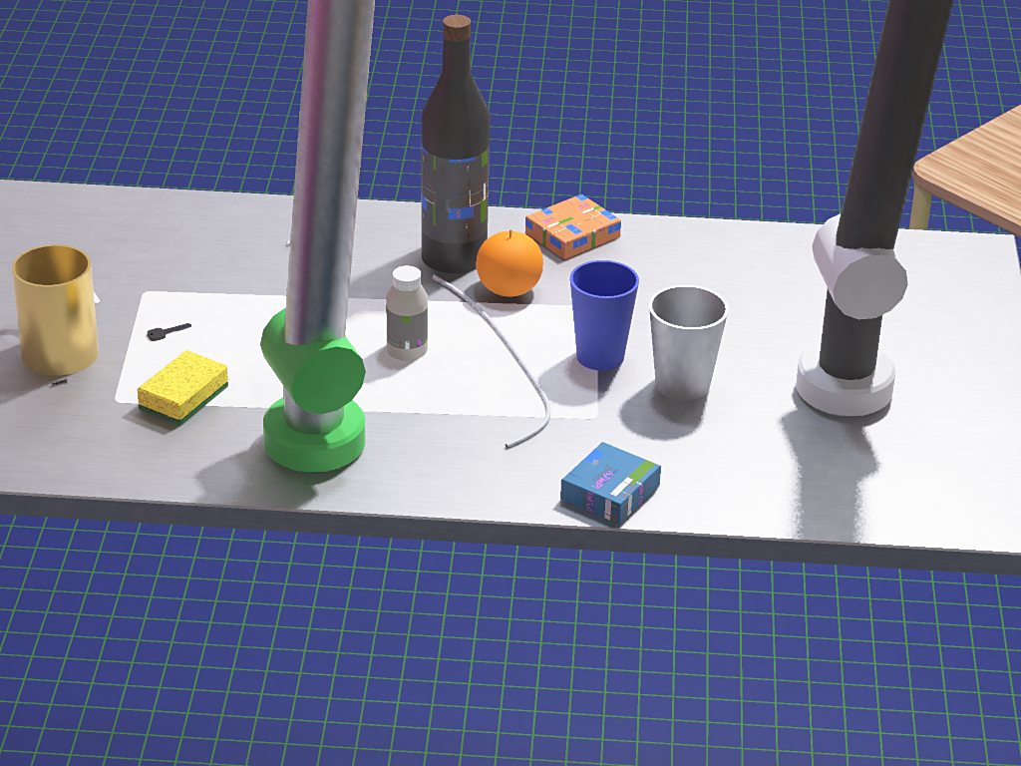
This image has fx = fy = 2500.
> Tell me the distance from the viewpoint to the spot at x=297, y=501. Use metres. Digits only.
2.50
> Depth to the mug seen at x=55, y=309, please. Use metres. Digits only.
2.62
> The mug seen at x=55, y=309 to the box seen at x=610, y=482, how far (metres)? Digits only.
0.62
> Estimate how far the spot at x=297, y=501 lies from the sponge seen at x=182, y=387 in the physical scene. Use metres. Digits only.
0.20
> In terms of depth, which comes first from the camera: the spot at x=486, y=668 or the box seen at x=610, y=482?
box seen at x=610, y=482
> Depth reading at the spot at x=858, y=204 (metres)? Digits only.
2.52
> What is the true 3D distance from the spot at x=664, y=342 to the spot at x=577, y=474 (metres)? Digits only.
0.20
